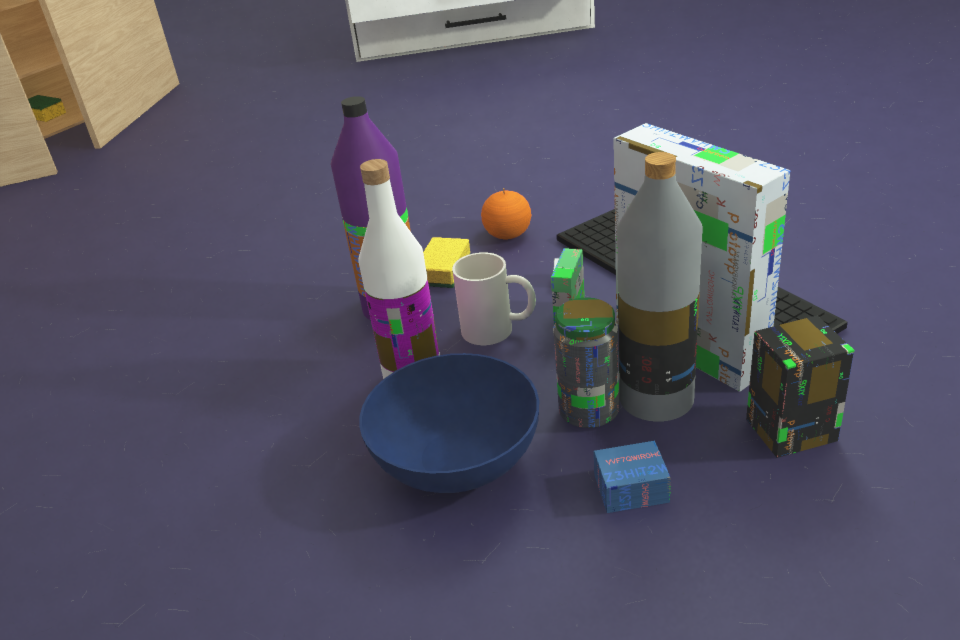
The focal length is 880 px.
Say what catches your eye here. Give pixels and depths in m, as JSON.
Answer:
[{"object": "bottle", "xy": [658, 296], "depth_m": 0.918}, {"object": "mug", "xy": [487, 298], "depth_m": 1.131}]

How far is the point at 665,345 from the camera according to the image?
0.95 meters

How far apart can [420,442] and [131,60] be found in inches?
56.12

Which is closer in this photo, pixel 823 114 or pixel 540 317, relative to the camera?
pixel 540 317

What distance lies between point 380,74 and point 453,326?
43.22 inches

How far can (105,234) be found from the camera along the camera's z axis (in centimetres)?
156.1

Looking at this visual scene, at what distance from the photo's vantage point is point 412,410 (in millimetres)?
1038

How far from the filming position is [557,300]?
114.8cm

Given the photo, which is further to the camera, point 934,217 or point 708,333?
point 934,217

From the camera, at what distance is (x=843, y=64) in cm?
186.1

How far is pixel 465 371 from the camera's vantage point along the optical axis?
1046 mm

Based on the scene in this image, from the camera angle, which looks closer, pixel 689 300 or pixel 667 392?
pixel 689 300

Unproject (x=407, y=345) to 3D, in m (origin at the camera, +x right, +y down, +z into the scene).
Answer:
(-0.087, 0.031, 1.052)

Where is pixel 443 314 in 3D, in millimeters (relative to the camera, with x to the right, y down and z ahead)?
(-52, -8, 1244)

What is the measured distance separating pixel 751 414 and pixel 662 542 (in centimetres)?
20.4

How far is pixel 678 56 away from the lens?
2004mm

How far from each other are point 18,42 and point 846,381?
2.01m

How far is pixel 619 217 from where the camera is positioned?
1.08m
